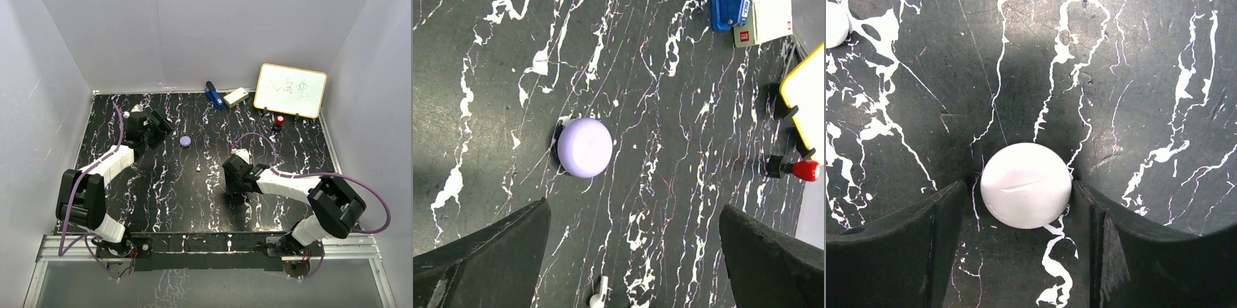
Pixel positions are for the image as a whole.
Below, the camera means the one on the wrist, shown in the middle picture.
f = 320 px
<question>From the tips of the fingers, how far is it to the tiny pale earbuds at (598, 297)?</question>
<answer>7.3 inches</answer>
